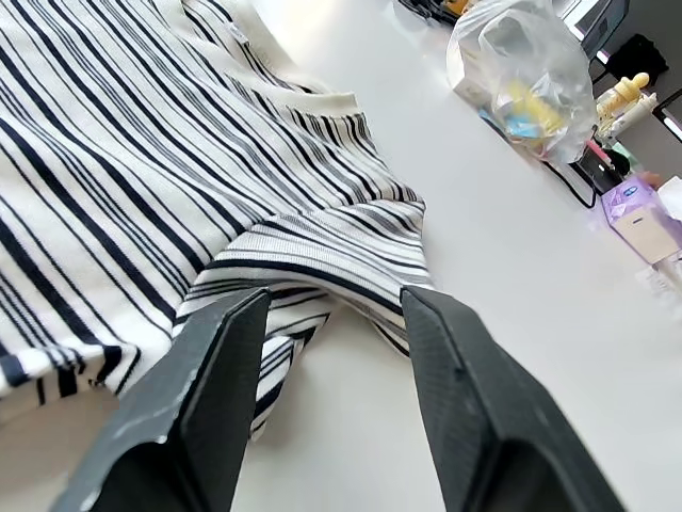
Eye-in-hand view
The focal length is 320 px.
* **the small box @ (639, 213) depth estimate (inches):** 19.5
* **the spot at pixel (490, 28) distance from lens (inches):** 16.8
